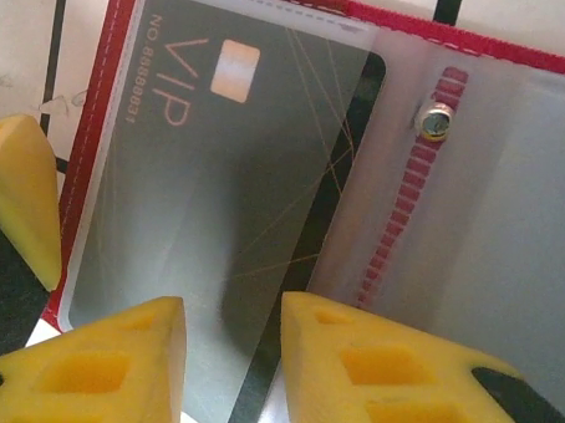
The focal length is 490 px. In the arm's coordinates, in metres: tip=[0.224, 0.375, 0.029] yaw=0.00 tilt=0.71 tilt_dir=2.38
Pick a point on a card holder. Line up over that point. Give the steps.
Card holder: pixel (472, 233)
Going straight down, the gripper lands at: (251, 309)
Gap right in the picture ≈ 0.040 m
Gap up in the picture ≈ 0.018 m
Picture right, in the arm's axes = (cos(yaw), sin(yaw)) = (cos(0.00), sin(0.00)) = (1.000, 0.000)
Picture up, in the arm's axes = (-sin(yaw), cos(yaw)) = (0.000, 1.000)
Move = gap right × picture right + gap up × picture up = 0.040 × (1.000, 0.000) + 0.018 × (0.000, 1.000) = (0.040, 0.018) m
Goal = tip + move = (0.224, 0.375) + (0.040, 0.018) = (0.264, 0.393) m
Length of the move = √(0.040² + 0.018²) = 0.044 m
Already lined up (within 0.02 m)? 0.044 ≥ 0.02, so no
